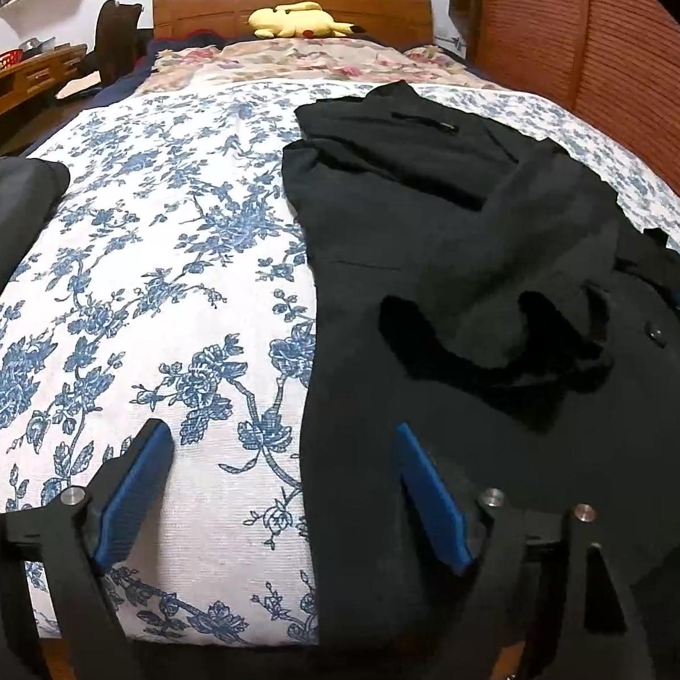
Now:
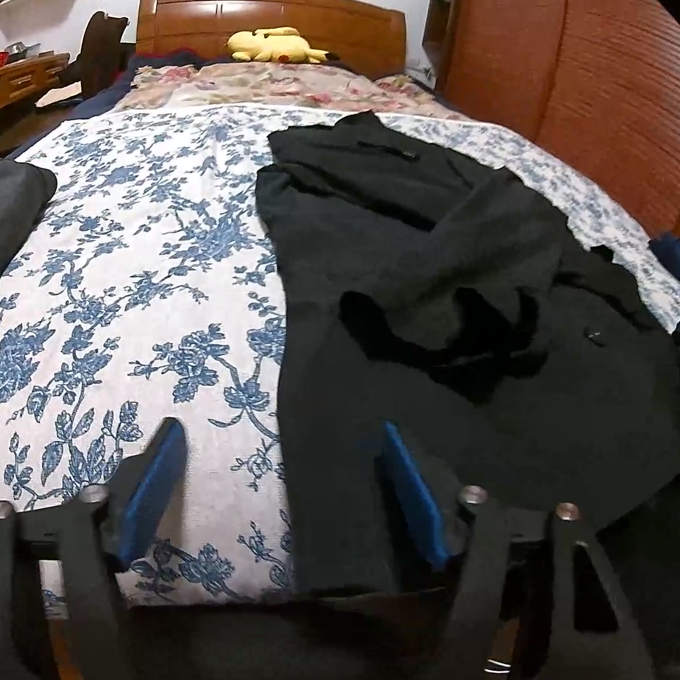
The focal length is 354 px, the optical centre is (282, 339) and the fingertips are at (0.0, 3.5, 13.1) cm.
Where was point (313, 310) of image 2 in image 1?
[348, 314]
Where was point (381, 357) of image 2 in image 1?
[425, 375]
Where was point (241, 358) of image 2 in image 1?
[261, 380]
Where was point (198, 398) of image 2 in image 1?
[207, 438]
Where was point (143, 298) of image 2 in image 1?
[154, 302]
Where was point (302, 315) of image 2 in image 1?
[334, 317]
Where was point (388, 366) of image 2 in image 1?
[433, 386]
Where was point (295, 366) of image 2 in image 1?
[323, 372]
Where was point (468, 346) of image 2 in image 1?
[528, 361]
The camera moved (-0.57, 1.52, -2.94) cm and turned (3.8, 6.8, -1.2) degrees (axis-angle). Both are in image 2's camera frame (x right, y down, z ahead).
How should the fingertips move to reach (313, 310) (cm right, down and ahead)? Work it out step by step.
Same point in image 1: (348, 314)
Lens distortion: small
Corrected for the turn = (348, 314) rotated by (-3.8, -6.8, 1.2) degrees = (305, 339)
Shift in y = 339 - 310 = 29 px
Pixels from centre = 339 - 339 = 0 px
Depth = (focal length * move down - pixels from centre * move ahead) / shift = (354 * 1.52 - 0 * (-2.94)) / 29 = (538.08 - 0) / 29 = 538.08 / 29 = 18.6 cm
Right of the camera = (x - centre x) * depth / focal length = (313 - 282) * 18.6 / 354 = 1.6 cm
Down from the camera = (y - centre y) * depth / focal length = (310 - 339) * 18.6 / 354 = -1.5 cm
Offset = (right, down, depth) - fingertips = (1.6, -1.5, 18.6) - (0.0, 3.5, 13.1) = (1.6, -5.0, 5.5) cm
Is that point where the fingertips would close? no
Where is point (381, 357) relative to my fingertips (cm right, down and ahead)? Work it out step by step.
Same point in image 1: (425, 375)
Lens distortion: small
Corrected for the turn = (425, 375) rotated by (-3.8, -6.8, 1.2) degrees = (378, 400)
Shift in y = 400 - 357 = 43 px
Pixels from centre = 400 - 339 = 61 px
Depth = (focal length * move down - pixels from centre * move ahead) / shift = (354 * 1.52 - 61 * (-2.94)) / 43 = (538.08 - (-179.34)) / 43 = 717.42 / 43 = 16.7 cm
Right of the camera = (x - centre x) * depth / focal length = (381 - 282) * 16.7 / 354 = 4.7 cm
Down from the camera = (y - centre y) * depth / focal length = (357 - 339) * 16.7 / 354 = 0.8 cm
Offset = (right, down, depth) - fingertips = (4.7, 0.8, 16.7) - (0.0, 3.5, 13.1) = (4.7, -2.7, 3.6) cm
Is that point where the fingertips would close? no
